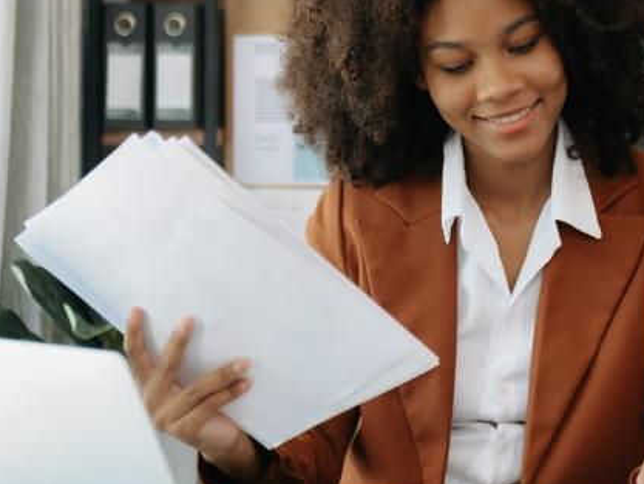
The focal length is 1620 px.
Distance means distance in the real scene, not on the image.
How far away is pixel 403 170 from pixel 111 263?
559 millimetres

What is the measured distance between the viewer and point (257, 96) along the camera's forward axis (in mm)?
2875

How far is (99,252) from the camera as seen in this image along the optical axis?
1.01m

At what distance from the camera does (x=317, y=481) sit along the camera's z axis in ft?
4.53

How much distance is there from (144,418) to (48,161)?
1859 mm

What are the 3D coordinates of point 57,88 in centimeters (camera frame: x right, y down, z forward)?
(-42, -25, 268)

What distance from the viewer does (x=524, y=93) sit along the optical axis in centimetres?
137

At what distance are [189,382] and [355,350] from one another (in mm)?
116

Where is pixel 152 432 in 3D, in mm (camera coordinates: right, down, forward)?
(-83, 94, 819)

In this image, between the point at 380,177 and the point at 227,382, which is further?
the point at 380,177

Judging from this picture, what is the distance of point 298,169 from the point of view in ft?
9.50

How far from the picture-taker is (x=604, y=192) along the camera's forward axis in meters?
1.49

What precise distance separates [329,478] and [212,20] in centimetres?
153

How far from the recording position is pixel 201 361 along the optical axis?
3.42 ft

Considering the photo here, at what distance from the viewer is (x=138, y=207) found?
99 centimetres

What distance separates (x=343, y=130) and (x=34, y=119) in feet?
3.75

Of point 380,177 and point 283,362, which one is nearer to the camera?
point 283,362

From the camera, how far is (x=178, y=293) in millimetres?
1013

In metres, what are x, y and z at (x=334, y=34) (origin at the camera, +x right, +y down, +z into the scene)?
(0.01, -0.19, 1.48)

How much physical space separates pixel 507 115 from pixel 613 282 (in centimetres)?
19
